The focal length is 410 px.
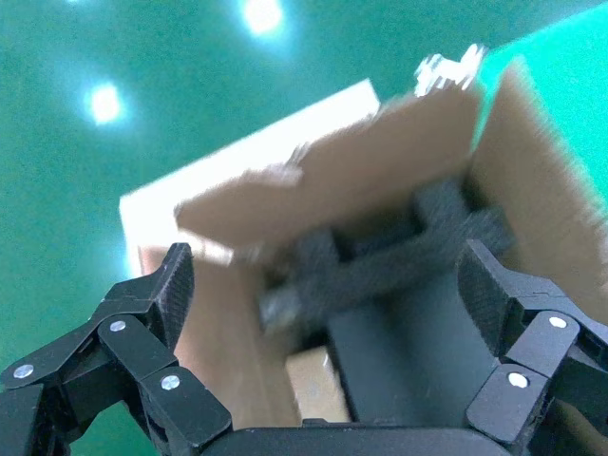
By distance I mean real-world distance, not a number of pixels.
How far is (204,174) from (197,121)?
0.233 feet

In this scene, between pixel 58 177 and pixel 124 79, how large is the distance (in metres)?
0.157

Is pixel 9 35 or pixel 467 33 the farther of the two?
pixel 9 35

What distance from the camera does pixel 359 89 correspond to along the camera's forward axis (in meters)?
0.478

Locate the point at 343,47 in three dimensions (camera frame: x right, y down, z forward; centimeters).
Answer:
(4.7, -21.3, 49.1)

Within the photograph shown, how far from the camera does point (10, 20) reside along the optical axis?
0.607m

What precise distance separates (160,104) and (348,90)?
0.241 metres

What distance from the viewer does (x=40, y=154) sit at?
1.819 ft

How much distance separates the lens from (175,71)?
0.533m

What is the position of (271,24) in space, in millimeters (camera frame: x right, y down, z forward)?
(-41, -254, 516)

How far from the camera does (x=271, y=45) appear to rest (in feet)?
1.678

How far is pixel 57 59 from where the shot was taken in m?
0.576

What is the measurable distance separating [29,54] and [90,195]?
24.7cm

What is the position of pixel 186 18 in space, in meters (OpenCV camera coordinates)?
(-0.155, -0.277, 0.544)

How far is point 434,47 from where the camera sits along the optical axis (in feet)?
1.536

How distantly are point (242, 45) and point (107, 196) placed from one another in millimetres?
257

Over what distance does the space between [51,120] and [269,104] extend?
311mm

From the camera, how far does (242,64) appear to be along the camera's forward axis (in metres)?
0.515

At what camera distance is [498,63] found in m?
0.438
